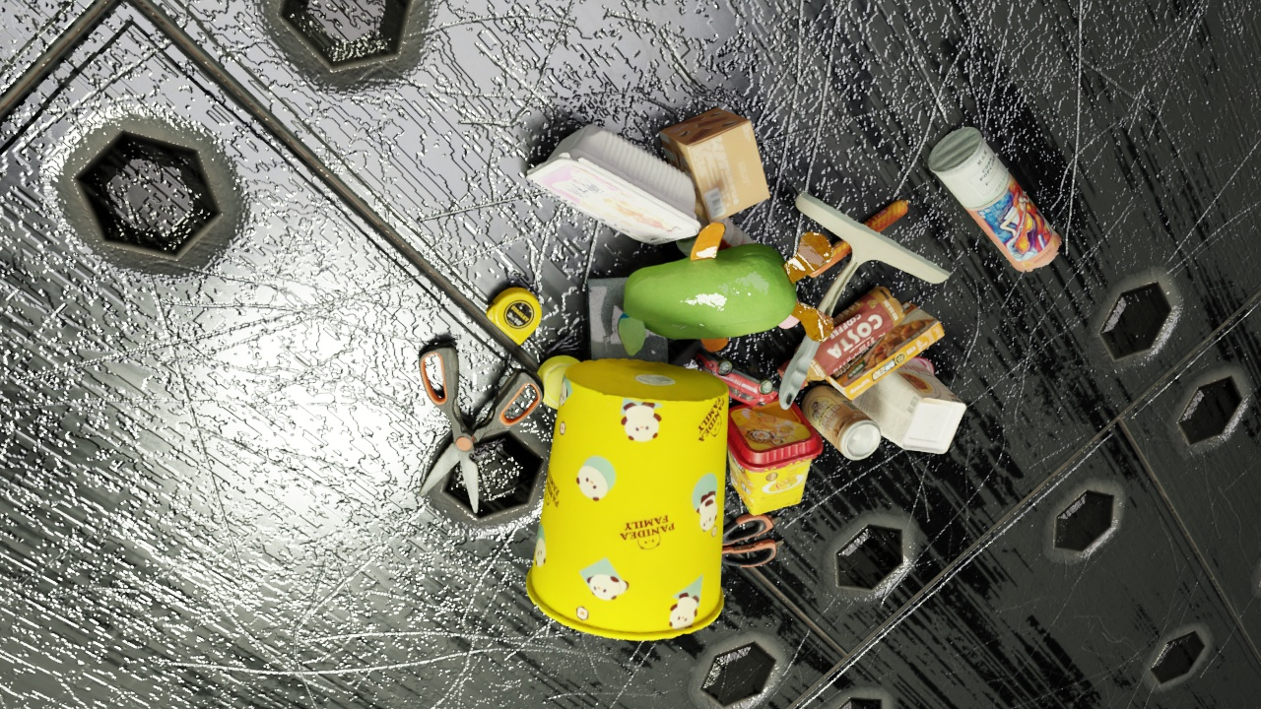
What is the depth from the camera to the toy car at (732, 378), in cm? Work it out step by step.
Edge pixels: (693, 360), (776, 400)
Real size across the line of sight ≈ 11.7 cm
Size in pixels = √((776 − 693)² + (400 − 360)²) = 92 px
Focal length ≈ 900 px
Depth = focal length × real size ÷ size in pixels = 900 × 11.7 ÷ 92 = 114.5 cm
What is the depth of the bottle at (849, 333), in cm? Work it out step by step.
Edge pixels: (806, 379), (900, 303)
Real size across the line of sight ≈ 15.8 cm
Size in pixels = √((900 − 806)² + (379 − 303)²) = 121 px
Depth = focal length × real size ÷ size in pixels = 900 × 15.8 ÷ 121 = 117.5 cm
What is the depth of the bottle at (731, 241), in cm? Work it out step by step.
Edge pixels: (686, 239), (797, 324)
Real size across the line of sight ≈ 17.0 cm
Size in pixels = √((797 − 686)² + (324 − 239)²) = 140 px
Depth = focal length × real size ÷ size in pixels = 900 × 17.0 ÷ 140 = 109.3 cm
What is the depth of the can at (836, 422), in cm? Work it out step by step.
Edge pixels: (806, 392), (874, 452)
Real size across the line of sight ≈ 12.0 cm
Size in pixels = √((874 − 806)² + (452 − 392)²) = 91 px
Depth = focal length × real size ÷ size in pixels = 900 × 12.0 ÷ 91 = 118.7 cm
